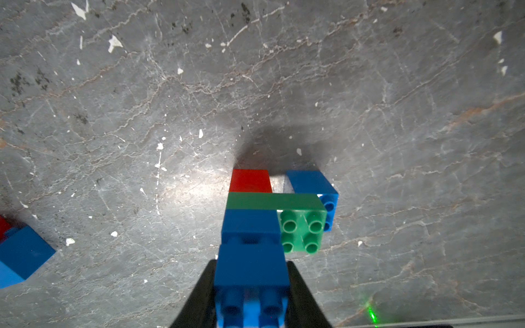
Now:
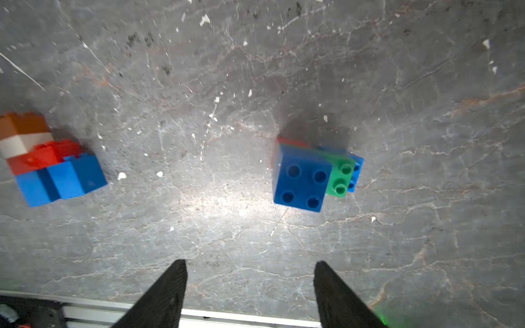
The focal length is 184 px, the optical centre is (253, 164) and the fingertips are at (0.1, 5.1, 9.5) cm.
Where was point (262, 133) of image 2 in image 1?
[226, 177]
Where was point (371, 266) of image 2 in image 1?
[359, 282]
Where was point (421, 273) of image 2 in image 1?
[408, 280]
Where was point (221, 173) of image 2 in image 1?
[186, 223]
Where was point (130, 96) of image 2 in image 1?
[45, 156]
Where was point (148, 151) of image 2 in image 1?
[92, 213]
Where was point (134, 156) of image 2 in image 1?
[77, 221]
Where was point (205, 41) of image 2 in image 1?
[123, 75]
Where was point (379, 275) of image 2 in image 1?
[367, 288]
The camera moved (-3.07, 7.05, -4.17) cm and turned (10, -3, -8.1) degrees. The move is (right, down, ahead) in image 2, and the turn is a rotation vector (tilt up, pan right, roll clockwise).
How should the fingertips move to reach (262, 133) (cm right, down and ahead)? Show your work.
Match in image 1: (226, 177)
Lens distortion: small
With the camera's turn undone = (226, 177) rotated by (-10, 3, 8.1) degrees = (231, 206)
Shift in y = 206 − 133 = 73 px
Pixels from centre = 206 − 164 = 42 px
Depth = (focal length × move down − pixels from centre × move ahead) / shift = (184 × 7.05 − 42 × (-4.17)) / 73 = (1297.2 − (-175.14)) / 73 = 1472.34 / 73 = 20.2 cm
Right of the camera ≈ 1.1 cm
Down from the camera ≈ -3.2 cm
Offset = (right, down, depth) − fingertips = (1.1, -3.2, 20.2) − (0.1, 5.1, 9.5) = (1.0, -8.3, 10.7) cm
Would closing now pinch that exact spot? no
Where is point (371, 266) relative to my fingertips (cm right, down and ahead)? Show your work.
Match in image 1: (359, 282)
Lens distortion: small
With the camera's turn undone = (359, 282) rotated by (-10, 3, 8.1) degrees = (366, 357)
Shift in y = 357 − 266 = 91 px
Pixels from centre = 357 − 164 = 193 px
Depth = (focal length × move down − pixels from centre × move ahead) / shift = (184 × 7.05 − 193 × (-4.17)) / 91 = (1297.2 − (-804.81)) / 91 = 2102.01 / 91 = 23.1 cm
Right of the camera ≈ 15.0 cm
Down from the camera ≈ 12.0 cm
Offset = (right, down, depth) − fingertips = (15.0, 12.0, 23.1) − (0.1, 5.1, 9.5) = (14.9, 6.9, 13.6) cm
Would closing now pinch that exact spot? no
